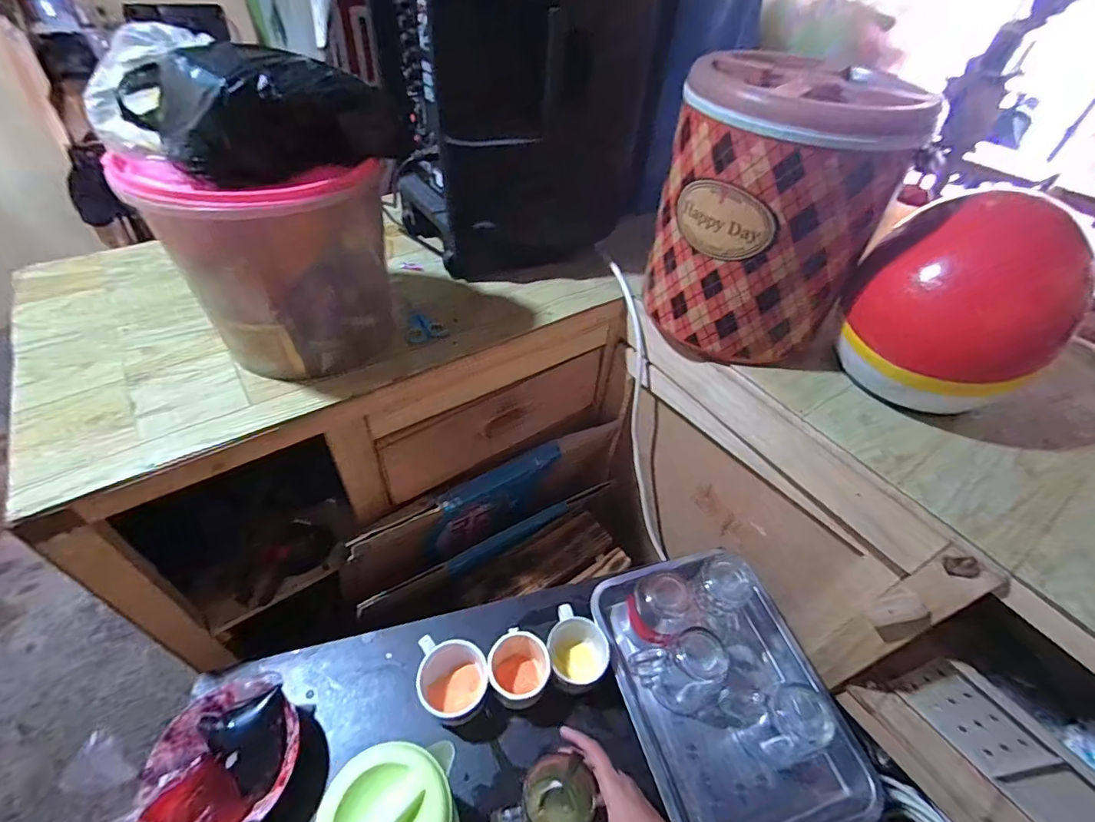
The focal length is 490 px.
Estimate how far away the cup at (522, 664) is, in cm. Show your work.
Edges: (518, 629), (518, 710)
Actual span: about 10.4 cm
Span in the image = 710 - 629 = 81 px
Distance from the camera = focal length * actual span / span in the image = 490 * 10.4 / 81 = 62.9 cm
